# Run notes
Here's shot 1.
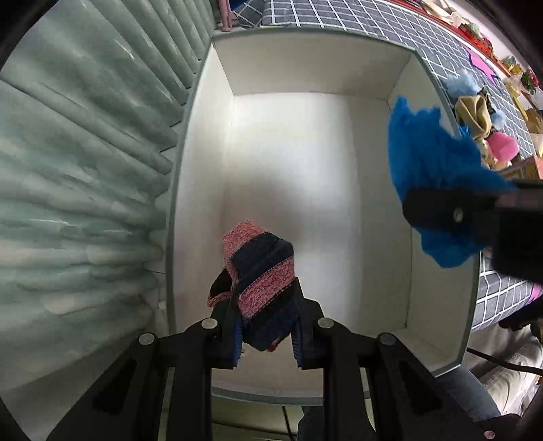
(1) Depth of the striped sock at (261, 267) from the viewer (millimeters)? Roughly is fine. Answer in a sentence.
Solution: The distance between the lens and the striped sock at (261, 267) is 98 millimeters.
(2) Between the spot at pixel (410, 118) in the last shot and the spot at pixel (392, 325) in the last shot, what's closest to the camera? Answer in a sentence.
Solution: Between the spot at pixel (410, 118) in the last shot and the spot at pixel (392, 325) in the last shot, the one more in the foreground is the spot at pixel (410, 118) in the last shot.
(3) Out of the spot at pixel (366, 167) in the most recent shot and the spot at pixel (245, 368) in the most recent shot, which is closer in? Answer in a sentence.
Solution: Comparing the spot at pixel (366, 167) in the most recent shot and the spot at pixel (245, 368) in the most recent shot, the smaller distance from the camera belongs to the spot at pixel (245, 368) in the most recent shot.
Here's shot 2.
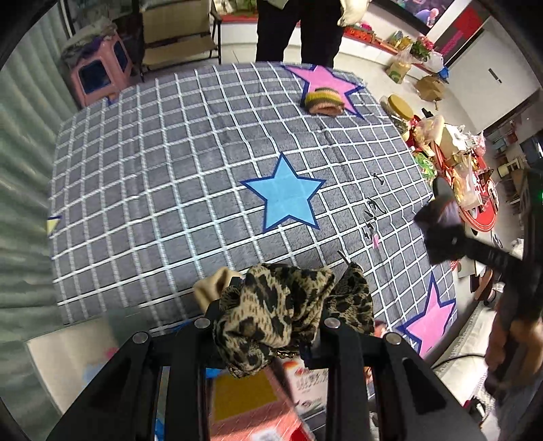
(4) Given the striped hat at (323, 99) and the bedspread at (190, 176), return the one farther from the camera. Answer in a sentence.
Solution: Ranking the striped hat at (323, 99) and the bedspread at (190, 176) by depth, the farther comes out as the striped hat.
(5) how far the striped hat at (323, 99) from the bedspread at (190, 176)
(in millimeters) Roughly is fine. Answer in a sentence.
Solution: The striped hat at (323, 99) and the bedspread at (190, 176) sit about 291 millimeters from each other.
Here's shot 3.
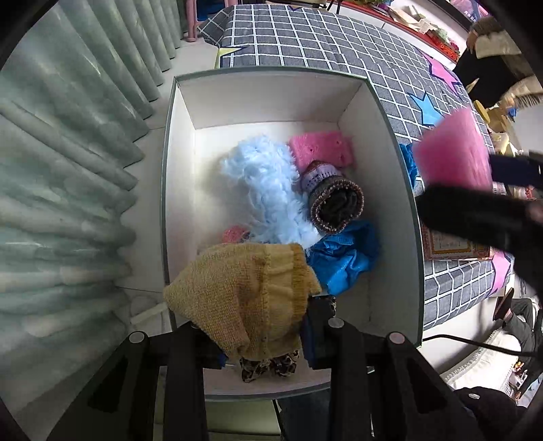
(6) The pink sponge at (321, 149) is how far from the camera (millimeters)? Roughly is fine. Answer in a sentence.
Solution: The pink sponge at (321, 149) appears at a camera distance of 227 millimeters.
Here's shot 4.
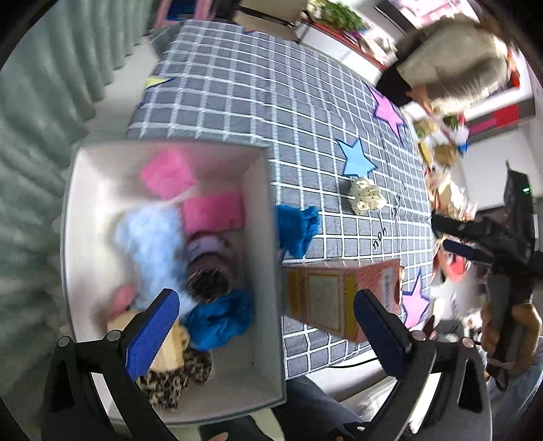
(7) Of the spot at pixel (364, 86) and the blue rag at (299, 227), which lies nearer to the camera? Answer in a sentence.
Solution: Of the spot at pixel (364, 86) and the blue rag at (299, 227), the one in front from the camera's view is the blue rag at (299, 227).
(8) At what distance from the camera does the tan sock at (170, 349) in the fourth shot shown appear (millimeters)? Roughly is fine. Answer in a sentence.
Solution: The estimated depth of the tan sock at (170, 349) in the fourth shot shown from the camera is 179 millimeters.
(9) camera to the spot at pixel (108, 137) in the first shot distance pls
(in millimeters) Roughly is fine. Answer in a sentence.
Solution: The distance between the lens and the spot at pixel (108, 137) in the first shot is 418 millimeters.
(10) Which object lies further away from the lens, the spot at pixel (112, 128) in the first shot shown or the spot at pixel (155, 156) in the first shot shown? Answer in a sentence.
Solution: Between the spot at pixel (155, 156) in the first shot shown and the spot at pixel (112, 128) in the first shot shown, the one that lies farther from the camera is the spot at pixel (155, 156) in the first shot shown.
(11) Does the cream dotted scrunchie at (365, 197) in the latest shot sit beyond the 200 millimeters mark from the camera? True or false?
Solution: true
